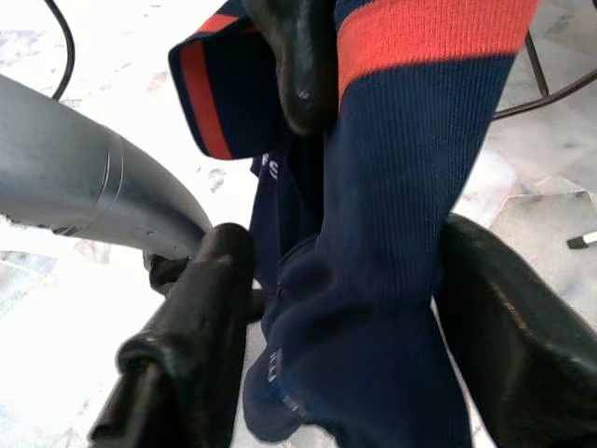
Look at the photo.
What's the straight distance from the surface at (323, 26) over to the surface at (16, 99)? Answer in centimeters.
25.1 centimeters
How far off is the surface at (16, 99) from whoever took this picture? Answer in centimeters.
24.1 centimeters
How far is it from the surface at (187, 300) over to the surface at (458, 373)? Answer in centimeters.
5.9 centimeters
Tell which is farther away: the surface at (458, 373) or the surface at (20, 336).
the surface at (20, 336)
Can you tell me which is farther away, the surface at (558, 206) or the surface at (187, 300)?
the surface at (558, 206)
